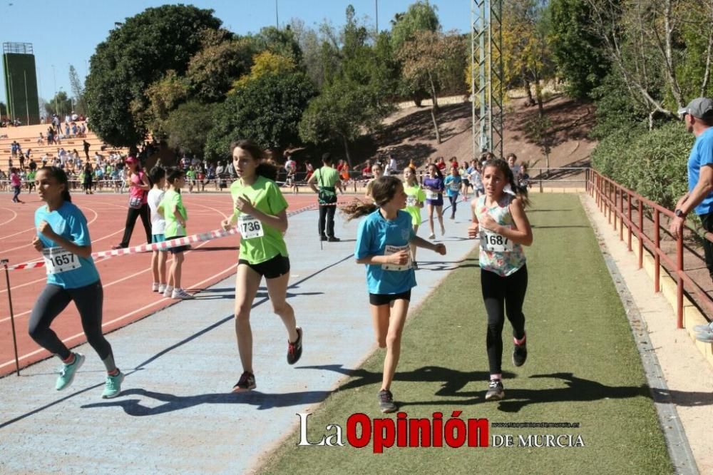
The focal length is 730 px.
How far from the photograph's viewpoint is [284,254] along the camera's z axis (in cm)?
612

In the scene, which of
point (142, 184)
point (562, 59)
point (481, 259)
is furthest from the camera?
point (562, 59)

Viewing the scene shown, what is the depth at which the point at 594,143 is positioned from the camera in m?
45.8

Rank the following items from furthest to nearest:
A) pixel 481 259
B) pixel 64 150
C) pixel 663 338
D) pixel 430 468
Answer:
pixel 64 150 > pixel 663 338 > pixel 481 259 > pixel 430 468

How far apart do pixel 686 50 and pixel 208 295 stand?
17.6 m

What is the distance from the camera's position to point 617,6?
2316 cm

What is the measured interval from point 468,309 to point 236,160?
4131mm

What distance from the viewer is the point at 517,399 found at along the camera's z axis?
564 cm

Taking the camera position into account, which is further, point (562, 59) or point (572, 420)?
point (562, 59)

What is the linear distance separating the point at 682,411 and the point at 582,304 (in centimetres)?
378

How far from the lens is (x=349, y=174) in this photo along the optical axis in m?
41.2

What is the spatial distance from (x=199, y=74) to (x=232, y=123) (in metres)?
7.32

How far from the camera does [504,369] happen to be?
6.42 metres

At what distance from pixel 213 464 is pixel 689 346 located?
4797mm

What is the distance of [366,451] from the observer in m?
4.85

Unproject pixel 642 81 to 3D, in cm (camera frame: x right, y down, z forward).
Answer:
(1081, -588, 2758)

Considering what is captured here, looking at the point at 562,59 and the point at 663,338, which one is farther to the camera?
the point at 562,59

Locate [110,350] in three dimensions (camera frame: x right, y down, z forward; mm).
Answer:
(-2043, 937, 6059)

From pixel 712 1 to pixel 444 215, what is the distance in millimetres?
9945

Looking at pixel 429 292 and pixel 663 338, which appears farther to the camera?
pixel 429 292

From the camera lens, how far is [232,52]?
55281 millimetres

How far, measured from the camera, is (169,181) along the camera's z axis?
1053 cm

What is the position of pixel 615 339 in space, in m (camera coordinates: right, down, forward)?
(2.61, 1.03, 7.36)
